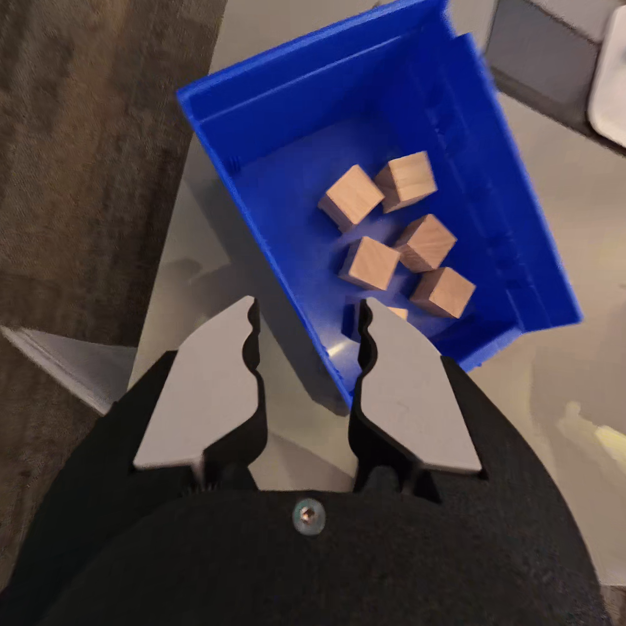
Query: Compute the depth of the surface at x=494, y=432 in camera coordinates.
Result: Estimated at 2.7 in.
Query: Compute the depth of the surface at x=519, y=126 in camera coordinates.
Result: Estimated at 13.6 in.
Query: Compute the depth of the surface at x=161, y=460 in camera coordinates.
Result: Estimated at 2.4 in.
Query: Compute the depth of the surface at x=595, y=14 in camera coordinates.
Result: Estimated at 14.4 in.
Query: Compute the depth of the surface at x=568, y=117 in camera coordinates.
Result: Estimated at 14.2 in.
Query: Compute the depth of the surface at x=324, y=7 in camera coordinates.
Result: Estimated at 11.4 in.
